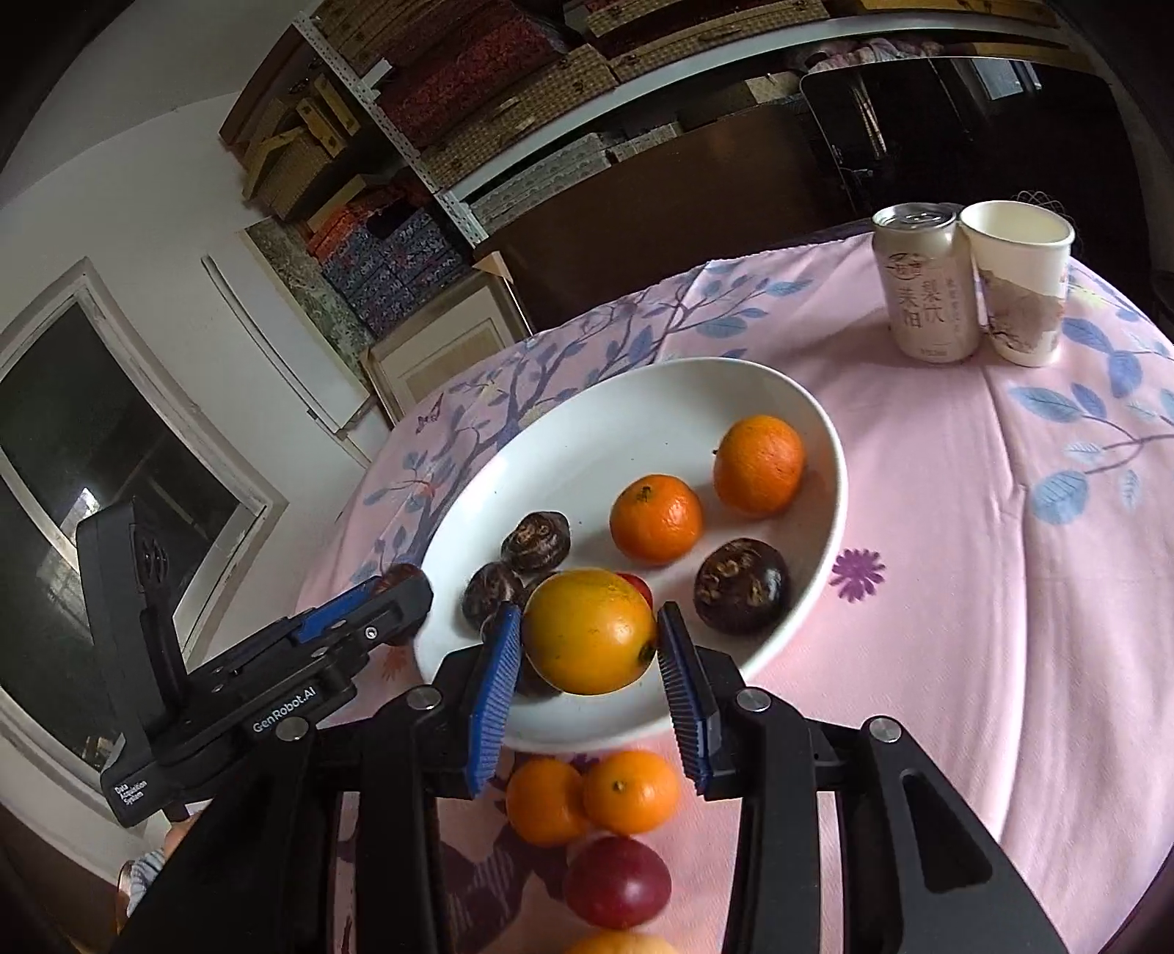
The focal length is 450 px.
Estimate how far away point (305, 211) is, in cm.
113.2
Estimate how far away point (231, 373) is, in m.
1.03
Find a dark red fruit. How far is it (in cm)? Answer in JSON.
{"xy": [617, 881], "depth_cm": 10.9}
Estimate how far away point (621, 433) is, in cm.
31.6
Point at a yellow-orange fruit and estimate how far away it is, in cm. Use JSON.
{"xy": [589, 632], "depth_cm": 10.9}
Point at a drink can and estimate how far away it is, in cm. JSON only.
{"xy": [925, 283], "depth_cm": 17.7}
